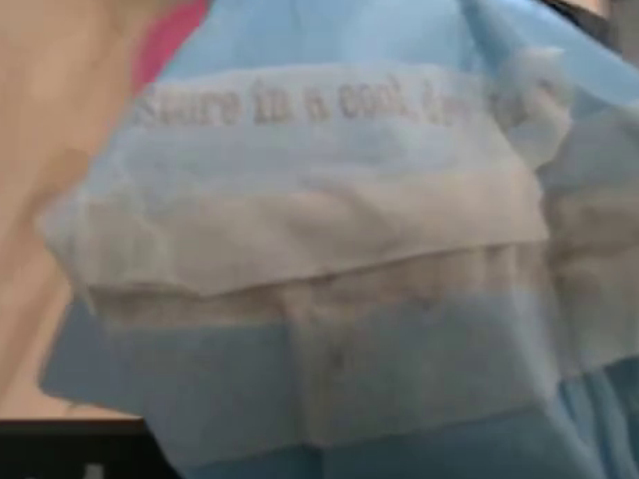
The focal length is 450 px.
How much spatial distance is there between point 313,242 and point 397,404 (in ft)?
0.07

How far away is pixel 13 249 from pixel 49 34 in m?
0.21

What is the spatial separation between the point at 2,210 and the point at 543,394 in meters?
0.41

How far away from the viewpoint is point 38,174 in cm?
37.1

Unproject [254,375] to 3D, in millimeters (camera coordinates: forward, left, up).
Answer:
(56, 8, -17)

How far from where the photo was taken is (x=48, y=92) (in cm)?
39.3

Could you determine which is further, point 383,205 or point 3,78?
point 3,78

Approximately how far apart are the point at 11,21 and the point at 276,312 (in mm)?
485

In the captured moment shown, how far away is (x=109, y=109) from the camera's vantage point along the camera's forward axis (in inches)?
16.04

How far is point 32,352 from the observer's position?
33.3cm

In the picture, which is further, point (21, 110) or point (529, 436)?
point (21, 110)

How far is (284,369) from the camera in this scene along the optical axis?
0.06 metres

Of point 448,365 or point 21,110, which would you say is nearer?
point 448,365

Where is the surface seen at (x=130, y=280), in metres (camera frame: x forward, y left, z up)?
(0.054, 0.023, -0.005)

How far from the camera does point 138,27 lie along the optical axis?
1.446 ft

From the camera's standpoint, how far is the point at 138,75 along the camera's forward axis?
0.40 metres

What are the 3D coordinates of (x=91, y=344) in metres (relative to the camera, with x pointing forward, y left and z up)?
(0.346, 0.179, -0.082)

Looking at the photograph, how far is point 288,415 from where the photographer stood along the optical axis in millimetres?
56

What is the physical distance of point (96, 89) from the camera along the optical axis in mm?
409

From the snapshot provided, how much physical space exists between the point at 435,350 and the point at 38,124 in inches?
16.93

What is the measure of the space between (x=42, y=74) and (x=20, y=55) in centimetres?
2.6
